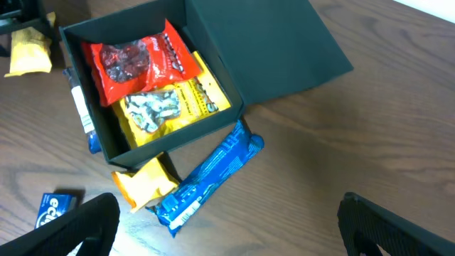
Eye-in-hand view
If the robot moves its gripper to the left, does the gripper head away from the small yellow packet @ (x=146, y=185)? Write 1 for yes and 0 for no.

0

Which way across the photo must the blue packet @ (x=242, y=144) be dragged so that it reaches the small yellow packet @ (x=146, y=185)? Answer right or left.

Left

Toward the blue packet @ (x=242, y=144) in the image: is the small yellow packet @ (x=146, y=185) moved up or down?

Up

